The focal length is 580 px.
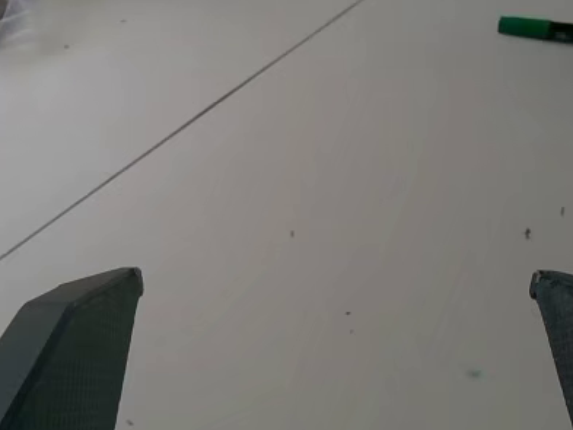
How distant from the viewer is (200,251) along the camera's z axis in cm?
23.8

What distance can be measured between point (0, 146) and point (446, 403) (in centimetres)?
25.7

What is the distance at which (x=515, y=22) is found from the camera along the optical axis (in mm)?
363

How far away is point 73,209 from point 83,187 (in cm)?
1.6

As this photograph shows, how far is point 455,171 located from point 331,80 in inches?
4.06

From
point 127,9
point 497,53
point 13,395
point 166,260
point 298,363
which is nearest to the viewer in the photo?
point 13,395

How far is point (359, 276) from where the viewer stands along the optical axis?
0.731 ft

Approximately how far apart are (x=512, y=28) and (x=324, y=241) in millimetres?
219

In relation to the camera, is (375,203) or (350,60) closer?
(375,203)

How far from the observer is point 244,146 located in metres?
0.291

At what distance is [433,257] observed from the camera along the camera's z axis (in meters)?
0.228

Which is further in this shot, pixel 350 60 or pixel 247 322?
pixel 350 60

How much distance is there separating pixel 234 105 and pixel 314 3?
13.9cm

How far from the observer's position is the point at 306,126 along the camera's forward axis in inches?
11.86

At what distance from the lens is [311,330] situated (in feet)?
0.672

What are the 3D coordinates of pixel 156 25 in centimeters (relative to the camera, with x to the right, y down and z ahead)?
(-9.0, -13.1, 40.3)

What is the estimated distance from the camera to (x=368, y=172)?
0.270 meters

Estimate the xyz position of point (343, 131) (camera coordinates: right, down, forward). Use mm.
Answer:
(29, -42, 296)

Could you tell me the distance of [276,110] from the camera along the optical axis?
1.033 ft

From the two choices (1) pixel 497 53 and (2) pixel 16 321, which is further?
(1) pixel 497 53

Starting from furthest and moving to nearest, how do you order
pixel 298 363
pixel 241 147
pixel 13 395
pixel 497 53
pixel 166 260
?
pixel 497 53
pixel 241 147
pixel 166 260
pixel 298 363
pixel 13 395

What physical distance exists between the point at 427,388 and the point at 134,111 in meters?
0.221

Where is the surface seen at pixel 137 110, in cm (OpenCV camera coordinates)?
(-8.3, -5.8, 32.3)
